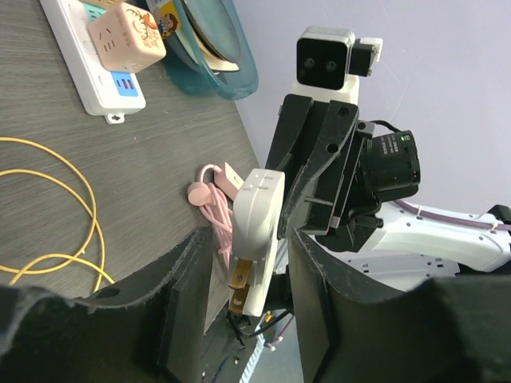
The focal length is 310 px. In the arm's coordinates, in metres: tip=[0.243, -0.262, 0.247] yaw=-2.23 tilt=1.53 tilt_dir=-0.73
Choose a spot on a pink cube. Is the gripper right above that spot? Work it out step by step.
Pink cube: pixel (124, 35)
Spot straight below the gripper: (249, 231)
Error right in the picture: about -0.030 m
Error up in the picture: about 0.270 m
Picture right, in the arm's axes = (cos(yaw), sin(yaw)) = (cos(-2.23), sin(-2.23)) = (-0.612, -0.790)
Picture up, in the arm's axes = (-sin(yaw), cos(yaw)) = (0.790, -0.612)
Move = error right * picture right + error up * picture up = -0.030 * (-0.612, -0.790) + 0.270 * (0.790, -0.612) = (0.232, -0.142) m
Goal = tip + move = (0.243, -0.262) + (0.232, -0.142) = (0.475, -0.404) m
Distance to move = sqrt(0.232^2 + (-0.142)^2) = 0.272 m
Lined up (within 0.02 m)? 0.272 >= 0.02, so no
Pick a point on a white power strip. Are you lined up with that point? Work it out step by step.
White power strip: pixel (110, 95)
Spot straight below the gripper: (249, 231)
Error right in the picture: about 0.003 m
Error up in the picture: about 0.235 m
Picture right, in the arm's axes = (cos(yaw), sin(yaw)) = (cos(-2.23), sin(-2.23)) = (-0.612, -0.790)
Picture up, in the arm's axes = (-sin(yaw), cos(yaw)) = (0.790, -0.612)
Move = error right * picture right + error up * picture up = 0.003 * (-0.612, -0.790) + 0.235 * (0.790, -0.612) = (0.184, -0.146) m
Goal = tip + move = (0.243, -0.262) + (0.184, -0.146) = (0.427, -0.408) m
Distance to move = sqrt(0.184^2 + (-0.146)^2) = 0.235 m
Lined up (within 0.02 m)? 0.235 >= 0.02, so no
